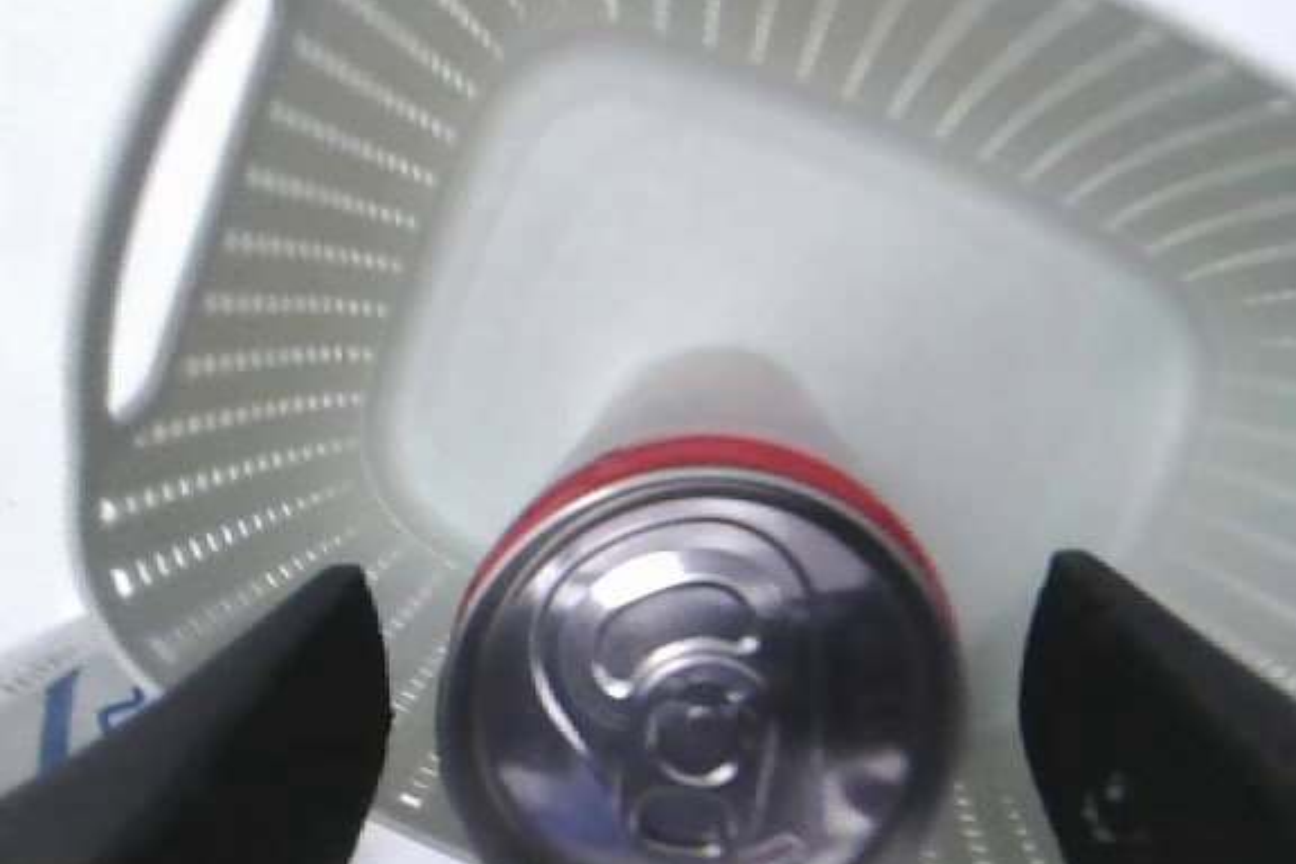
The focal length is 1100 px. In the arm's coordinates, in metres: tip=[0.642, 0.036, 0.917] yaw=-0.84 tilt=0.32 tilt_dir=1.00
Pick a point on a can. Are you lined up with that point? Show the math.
Can: pixel (703, 707)
Going straight down, the gripper lands at: (713, 651)
Error right in the picture ≈ 0.000 m
Error up in the picture ≈ 0.001 m
Picture right, in the arm's axes = (cos(yaw), sin(yaw)) = (cos(-0.84), sin(-0.84)) = (0.667, -0.745)
Picture up, in the arm's axes = (-sin(yaw), cos(yaw)) = (0.745, 0.667)
Move = error right × picture right + error up × picture up = 0.000 × (0.667, -0.745) + 0.001 × (0.745, 0.667) = (0.001, 0.001) m
New position = tip + move = (0.642, 0.036) + (0.001, 0.001) = (0.643, 0.037) m
Distance to move = √(0.001² + 0.001²) = 0.001 m
Lined up (within 0.02 m)? 0.001 < 0.02, so yes
